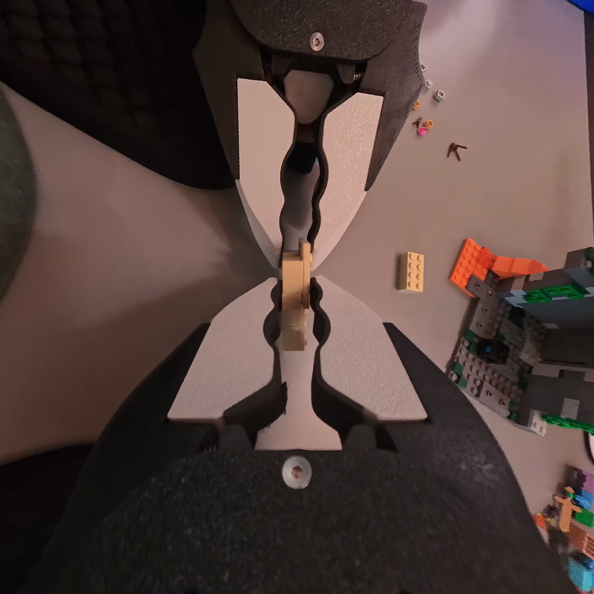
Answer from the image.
Input: How far off is the point at (360, 63) from whoever took this picture? Answer in inches. Leave out the unit.
Output: 4.4
Input: The point at (125, 187) closer than the point at (522, 73)?
Output: Yes
Input: Find the depth of the point at (214, 379). Answer in inches. Leave out the unit.
Output: 2.9
Input: Tell me the distance from the viewpoint to the point at (47, 37). Answer in inches. Leave out the unit.
Output: 5.6
Input: For this image, determine the depth of the point at (97, 41). Answer in inches. Leave out the unit.
Output: 5.9
Input: what depth is the point at (480, 163) at
Answer in inches. Leave out the unit.
Output: 10.2
